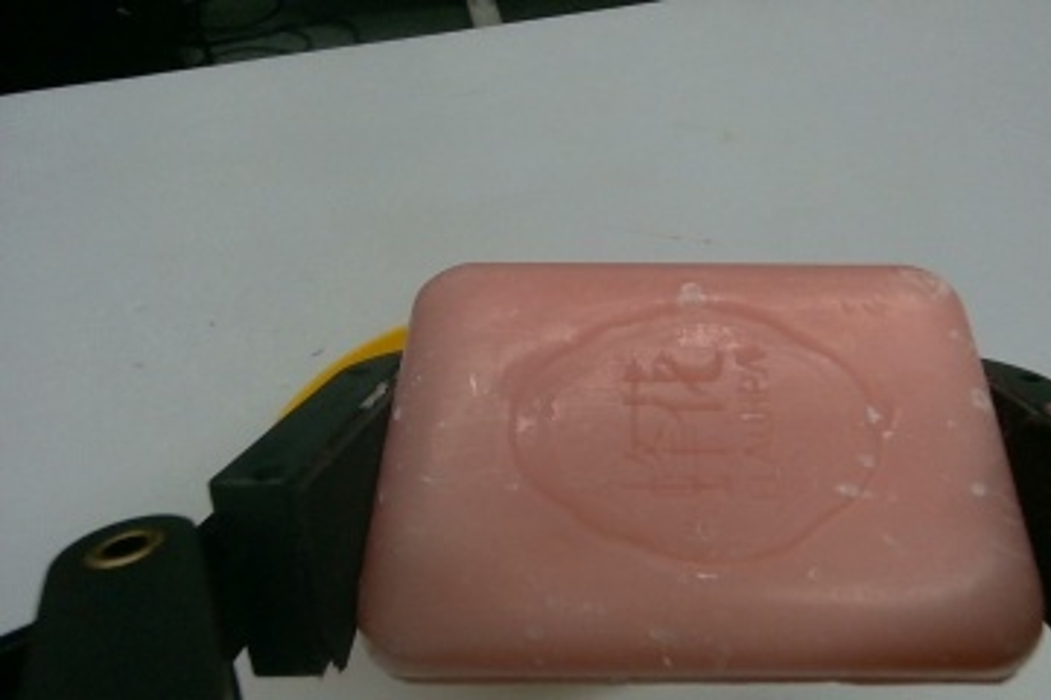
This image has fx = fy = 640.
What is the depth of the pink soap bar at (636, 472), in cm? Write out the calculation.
Real size ≈ 7.5 cm
Endpoints: (383, 472), (1008, 472)
Size in the image = 1008 - 383 = 625 px
Depth = focal length * real size / size in the image = 640 * 7.5 / 625 = 7.7 cm
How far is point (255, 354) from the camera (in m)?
0.230
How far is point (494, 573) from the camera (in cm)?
6.8
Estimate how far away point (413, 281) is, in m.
0.251
